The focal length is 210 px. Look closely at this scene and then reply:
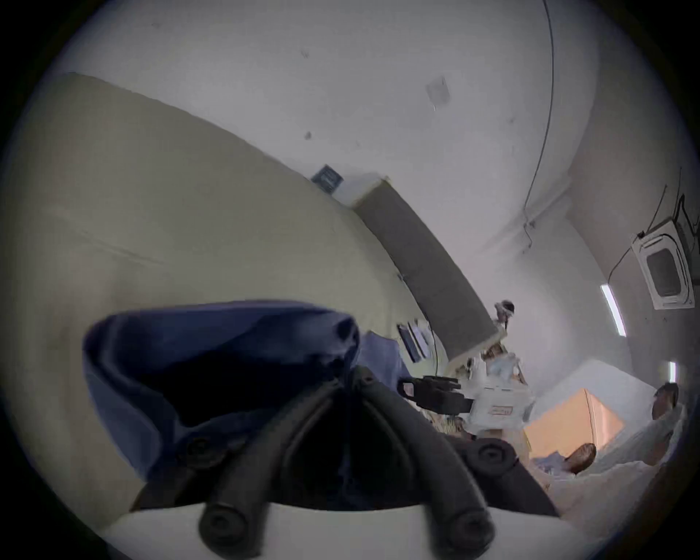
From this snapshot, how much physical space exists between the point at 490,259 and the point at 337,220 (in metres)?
5.067

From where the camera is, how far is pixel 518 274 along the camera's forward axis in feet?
13.698

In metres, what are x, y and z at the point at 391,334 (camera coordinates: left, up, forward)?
(-0.129, -0.167, 0.622)

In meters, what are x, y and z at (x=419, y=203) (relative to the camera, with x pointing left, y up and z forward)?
(-0.636, 0.713, 1.744)

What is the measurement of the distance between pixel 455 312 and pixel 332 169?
3.379ft

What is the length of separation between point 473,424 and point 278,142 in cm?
119.0

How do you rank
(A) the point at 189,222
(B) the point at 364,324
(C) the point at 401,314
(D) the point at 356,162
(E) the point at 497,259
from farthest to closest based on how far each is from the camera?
(E) the point at 497,259, (D) the point at 356,162, (C) the point at 401,314, (B) the point at 364,324, (A) the point at 189,222

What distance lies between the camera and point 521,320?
12.725 ft

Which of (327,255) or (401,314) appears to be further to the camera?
(401,314)

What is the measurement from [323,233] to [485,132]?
5.836 ft

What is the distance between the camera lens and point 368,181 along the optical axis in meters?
1.297

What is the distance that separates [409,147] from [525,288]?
16.617ft

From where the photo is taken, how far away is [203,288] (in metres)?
0.237

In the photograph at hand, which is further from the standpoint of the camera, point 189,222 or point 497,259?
point 497,259

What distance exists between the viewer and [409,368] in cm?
58.0

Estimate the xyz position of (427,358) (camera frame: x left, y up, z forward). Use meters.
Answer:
(-0.290, -0.295, 0.714)

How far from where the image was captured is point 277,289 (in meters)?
0.359

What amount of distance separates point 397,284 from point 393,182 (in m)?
0.903

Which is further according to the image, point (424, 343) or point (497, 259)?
point (497, 259)

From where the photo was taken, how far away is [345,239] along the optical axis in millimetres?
817

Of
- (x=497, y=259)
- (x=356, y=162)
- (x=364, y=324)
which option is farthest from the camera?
(x=497, y=259)

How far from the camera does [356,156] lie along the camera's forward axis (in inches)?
43.00

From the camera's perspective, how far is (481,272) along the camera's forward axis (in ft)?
14.912
